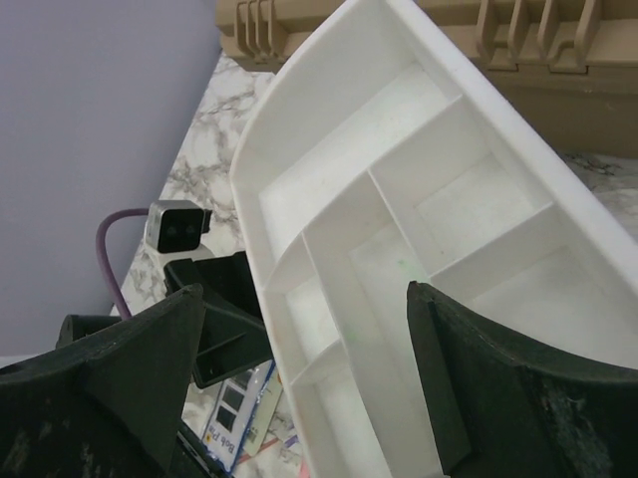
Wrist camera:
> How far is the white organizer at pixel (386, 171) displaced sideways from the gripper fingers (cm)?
Right by 3.7 cm.
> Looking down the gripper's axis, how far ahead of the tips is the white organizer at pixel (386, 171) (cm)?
6.6 cm.
